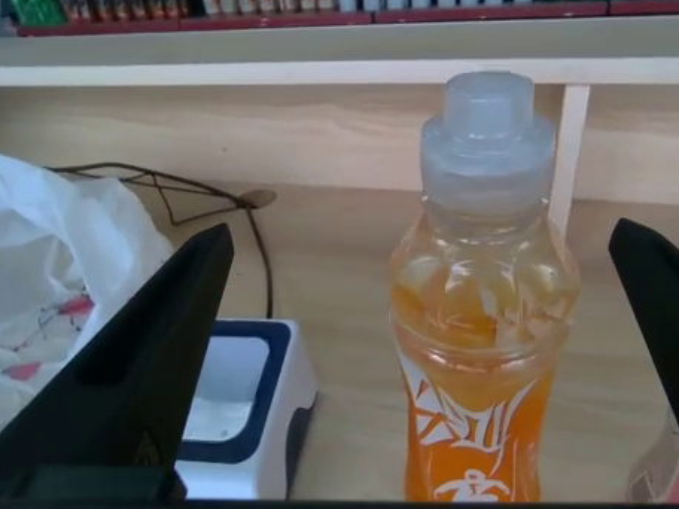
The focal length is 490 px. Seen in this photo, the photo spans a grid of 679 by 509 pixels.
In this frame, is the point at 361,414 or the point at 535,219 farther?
the point at 361,414

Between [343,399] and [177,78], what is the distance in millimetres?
317

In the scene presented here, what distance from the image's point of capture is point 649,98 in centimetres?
42.0

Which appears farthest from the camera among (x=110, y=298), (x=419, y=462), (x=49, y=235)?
(x=49, y=235)

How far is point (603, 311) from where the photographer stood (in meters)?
0.367

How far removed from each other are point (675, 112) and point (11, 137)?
81.2cm

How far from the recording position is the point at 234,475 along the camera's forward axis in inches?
9.71

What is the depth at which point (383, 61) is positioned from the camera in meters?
0.383

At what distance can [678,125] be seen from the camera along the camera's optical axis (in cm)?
42.4

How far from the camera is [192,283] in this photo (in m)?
0.102

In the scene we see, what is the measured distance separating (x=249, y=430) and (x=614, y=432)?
0.222m

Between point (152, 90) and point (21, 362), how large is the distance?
1.110 feet

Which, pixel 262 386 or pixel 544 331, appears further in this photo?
pixel 262 386

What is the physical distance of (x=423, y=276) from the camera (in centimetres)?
15.6

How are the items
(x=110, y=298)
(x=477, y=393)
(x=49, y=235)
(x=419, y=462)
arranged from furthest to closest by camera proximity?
(x=49, y=235), (x=110, y=298), (x=419, y=462), (x=477, y=393)

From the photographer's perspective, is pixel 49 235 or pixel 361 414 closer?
pixel 361 414

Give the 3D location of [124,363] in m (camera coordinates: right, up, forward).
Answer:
(-0.036, -0.019, 0.086)

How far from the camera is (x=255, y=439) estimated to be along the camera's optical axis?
0.260 metres

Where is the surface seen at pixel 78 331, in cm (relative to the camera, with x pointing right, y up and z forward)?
(-22.8, -6.8, 45.2)

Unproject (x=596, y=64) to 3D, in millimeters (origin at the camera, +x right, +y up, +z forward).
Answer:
(181, 134, 326)

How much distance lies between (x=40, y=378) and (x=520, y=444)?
1.234 feet

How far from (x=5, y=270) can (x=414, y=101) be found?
1.447ft

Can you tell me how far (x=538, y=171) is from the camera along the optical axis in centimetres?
11.7
